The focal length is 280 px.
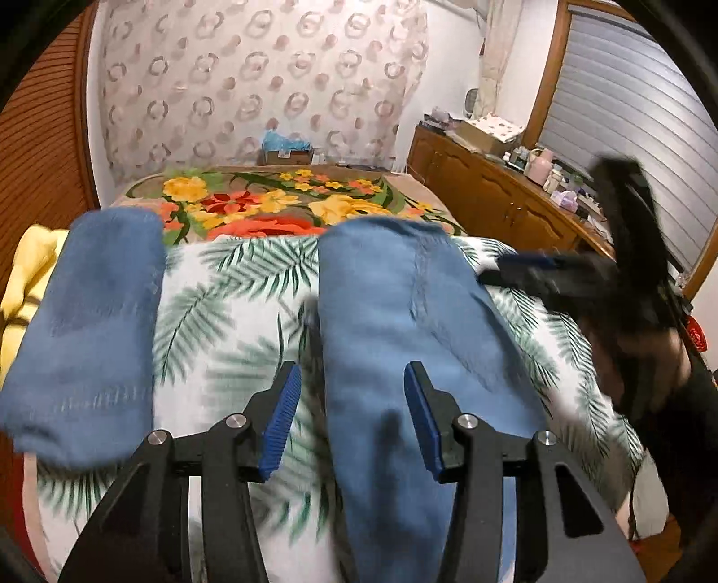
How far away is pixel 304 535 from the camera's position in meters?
0.117

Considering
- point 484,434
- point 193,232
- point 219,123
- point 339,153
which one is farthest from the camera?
point 339,153

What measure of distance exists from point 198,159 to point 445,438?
183.2 centimetres

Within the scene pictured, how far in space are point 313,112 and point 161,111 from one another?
941 millimetres

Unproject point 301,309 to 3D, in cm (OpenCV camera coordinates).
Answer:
(-4.4, 0.6, 23.9)

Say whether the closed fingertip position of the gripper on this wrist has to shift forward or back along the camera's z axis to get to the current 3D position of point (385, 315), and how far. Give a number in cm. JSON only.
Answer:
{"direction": "forward", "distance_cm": 2.3}

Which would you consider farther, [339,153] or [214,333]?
[339,153]

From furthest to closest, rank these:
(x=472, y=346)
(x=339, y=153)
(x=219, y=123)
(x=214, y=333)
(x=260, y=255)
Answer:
(x=339, y=153)
(x=219, y=123)
(x=260, y=255)
(x=214, y=333)
(x=472, y=346)

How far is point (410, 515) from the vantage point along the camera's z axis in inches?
3.56

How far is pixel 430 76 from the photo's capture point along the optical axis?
1.395 meters

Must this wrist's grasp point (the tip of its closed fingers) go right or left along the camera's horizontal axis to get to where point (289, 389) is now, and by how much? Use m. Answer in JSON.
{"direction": "left", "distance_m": 0.024}

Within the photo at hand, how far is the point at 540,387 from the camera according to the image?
22.6 centimetres

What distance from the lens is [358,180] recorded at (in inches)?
43.59

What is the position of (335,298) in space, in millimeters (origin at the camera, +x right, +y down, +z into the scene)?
(-10, -2, 163)

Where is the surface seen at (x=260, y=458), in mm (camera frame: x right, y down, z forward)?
(-25, 43, 65)

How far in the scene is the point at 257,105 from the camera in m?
1.244

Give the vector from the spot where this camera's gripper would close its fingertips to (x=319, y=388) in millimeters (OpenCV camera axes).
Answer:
(-23, 28, 62)

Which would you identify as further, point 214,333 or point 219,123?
point 219,123

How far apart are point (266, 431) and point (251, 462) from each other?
12mm

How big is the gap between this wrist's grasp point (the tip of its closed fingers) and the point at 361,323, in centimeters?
3.1

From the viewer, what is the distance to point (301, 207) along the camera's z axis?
32.48 inches

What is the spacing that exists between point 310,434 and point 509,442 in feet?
0.436

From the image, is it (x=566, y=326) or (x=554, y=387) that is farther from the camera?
(x=566, y=326)

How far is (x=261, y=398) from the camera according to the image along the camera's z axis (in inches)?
3.52

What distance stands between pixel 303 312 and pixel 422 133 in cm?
193.3

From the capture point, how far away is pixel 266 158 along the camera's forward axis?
4.461ft

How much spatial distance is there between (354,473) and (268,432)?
57 mm
